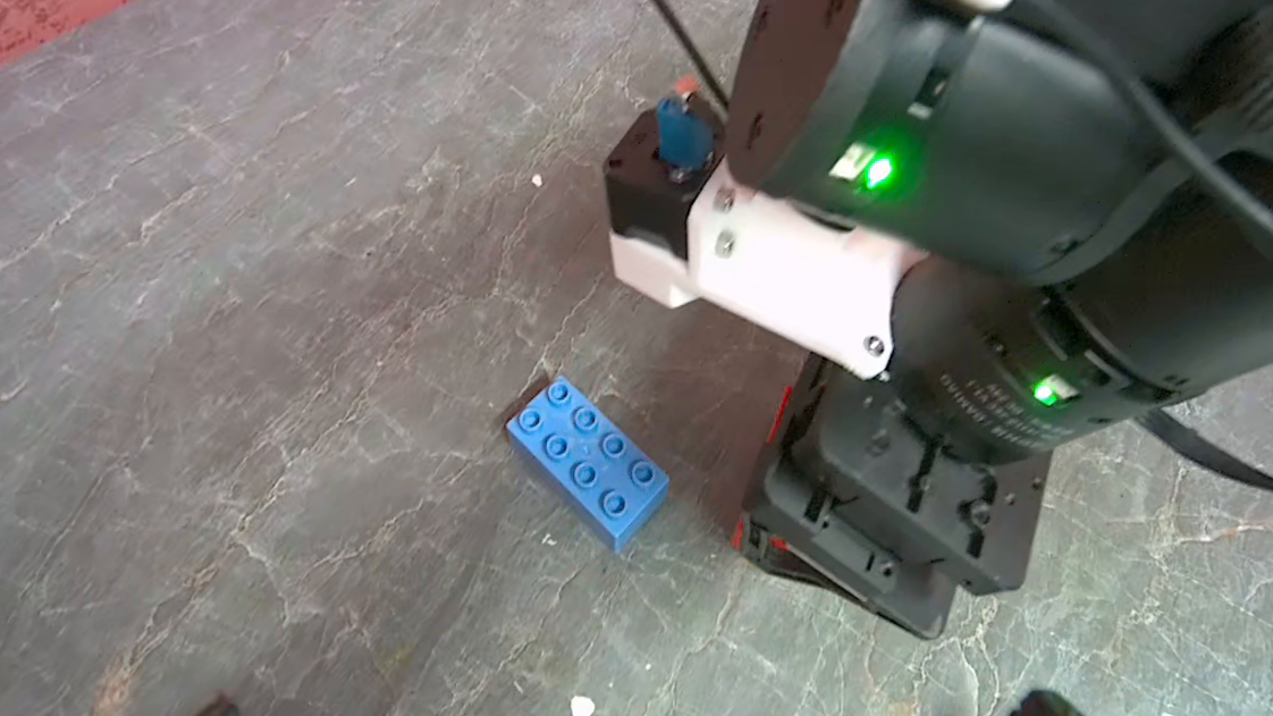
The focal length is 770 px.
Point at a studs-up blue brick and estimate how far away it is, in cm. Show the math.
Position in the image: (574, 445)
Edges: (526, 404), (646, 520)
Size in the image = sqrt((646 - 526)^2 + (520 - 404)^2) = 167 px
Physical size: about 6.5 cm
Distance = focal length * physical size / size in the image = 770 * 6.5 / 167 = 30.0 cm
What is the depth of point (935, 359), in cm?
19.5
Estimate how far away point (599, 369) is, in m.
0.352
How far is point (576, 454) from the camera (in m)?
0.308
